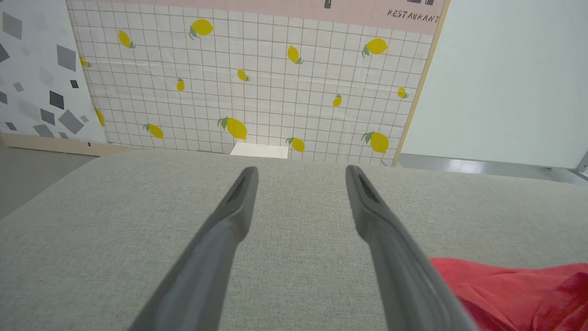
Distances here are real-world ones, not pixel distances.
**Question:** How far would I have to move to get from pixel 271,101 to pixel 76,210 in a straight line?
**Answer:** roughly 684 mm

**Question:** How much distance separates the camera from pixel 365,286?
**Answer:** roughly 211 mm

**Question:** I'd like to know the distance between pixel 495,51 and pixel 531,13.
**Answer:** roughly 180 mm

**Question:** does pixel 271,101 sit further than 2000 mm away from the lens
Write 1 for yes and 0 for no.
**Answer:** 0

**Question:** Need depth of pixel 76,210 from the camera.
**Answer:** roughly 273 mm

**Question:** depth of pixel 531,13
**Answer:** roughly 819 mm

